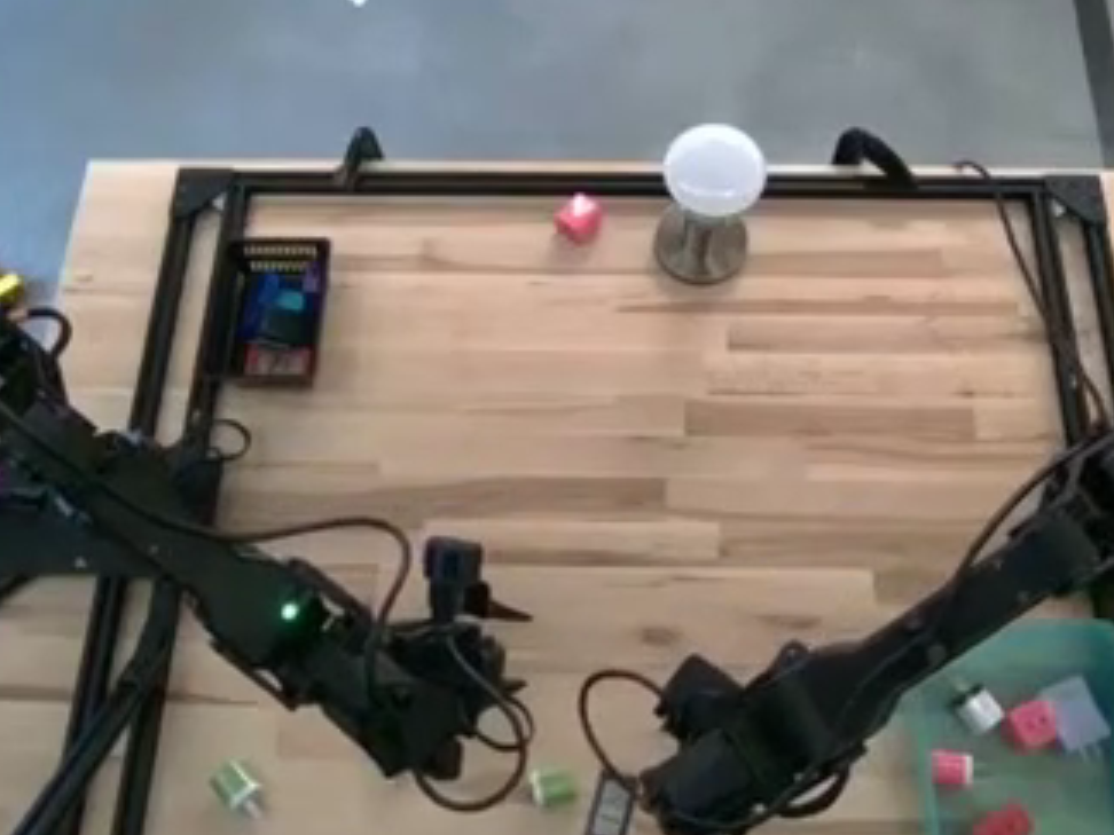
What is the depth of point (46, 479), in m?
0.655
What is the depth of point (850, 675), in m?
0.684
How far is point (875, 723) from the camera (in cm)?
67.4
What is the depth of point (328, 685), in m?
0.732
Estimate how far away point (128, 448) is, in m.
0.906
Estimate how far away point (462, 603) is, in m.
0.858
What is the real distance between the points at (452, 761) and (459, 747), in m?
0.011
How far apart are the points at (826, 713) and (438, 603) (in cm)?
32.1
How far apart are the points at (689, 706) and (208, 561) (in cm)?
36.9
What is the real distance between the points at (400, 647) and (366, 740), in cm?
10.1
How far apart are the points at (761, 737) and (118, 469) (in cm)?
44.6
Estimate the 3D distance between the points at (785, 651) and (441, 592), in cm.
28.0
